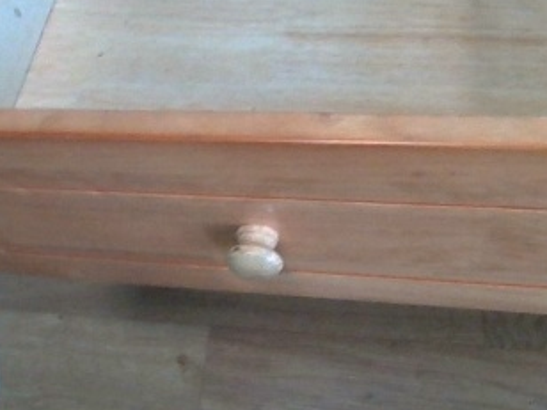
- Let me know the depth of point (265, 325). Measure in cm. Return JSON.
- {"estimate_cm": 64.8}
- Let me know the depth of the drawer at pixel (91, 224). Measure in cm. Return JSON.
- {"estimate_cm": 33.1}
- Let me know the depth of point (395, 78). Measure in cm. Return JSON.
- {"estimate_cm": 39.5}
